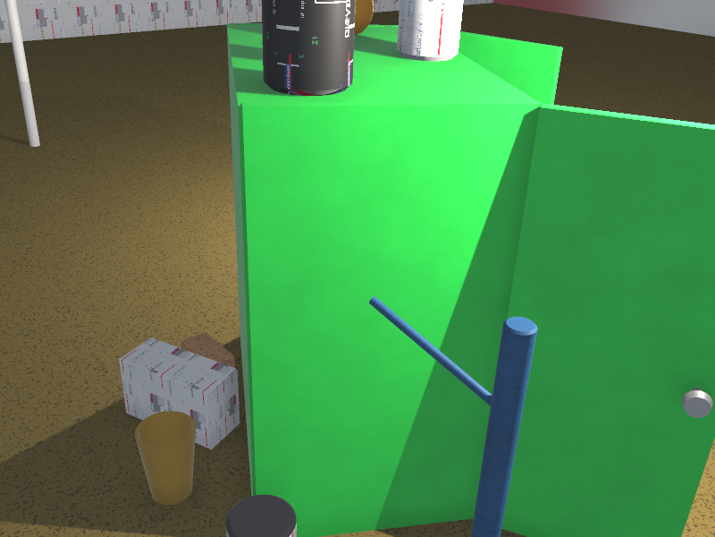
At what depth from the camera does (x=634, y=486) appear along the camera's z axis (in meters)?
0.794

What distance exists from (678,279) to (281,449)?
45.2cm

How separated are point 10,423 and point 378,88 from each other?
0.738 m

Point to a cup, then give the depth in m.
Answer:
(167, 462), 0.866 m

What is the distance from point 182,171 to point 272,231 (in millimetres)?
1412

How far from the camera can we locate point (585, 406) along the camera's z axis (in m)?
0.775

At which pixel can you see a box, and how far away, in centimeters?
(181, 388), 97.9 centimeters

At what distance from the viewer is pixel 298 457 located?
31.86 inches

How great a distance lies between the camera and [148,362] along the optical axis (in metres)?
1.013

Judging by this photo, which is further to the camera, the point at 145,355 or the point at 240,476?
the point at 145,355

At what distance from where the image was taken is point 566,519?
84.7 centimetres

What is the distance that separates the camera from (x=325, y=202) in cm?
67.3

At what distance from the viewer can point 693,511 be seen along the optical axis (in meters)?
0.932

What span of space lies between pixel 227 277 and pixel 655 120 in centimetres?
99.3

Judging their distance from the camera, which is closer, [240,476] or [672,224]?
[672,224]

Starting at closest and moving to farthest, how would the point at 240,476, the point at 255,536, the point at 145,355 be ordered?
the point at 255,536 < the point at 240,476 < the point at 145,355

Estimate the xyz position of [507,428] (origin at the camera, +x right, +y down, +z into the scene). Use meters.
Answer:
(0.123, 0.131, 0.589)

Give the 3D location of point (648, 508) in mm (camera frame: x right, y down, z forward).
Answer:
(325, 268, 799)

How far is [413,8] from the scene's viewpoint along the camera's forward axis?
2.654ft
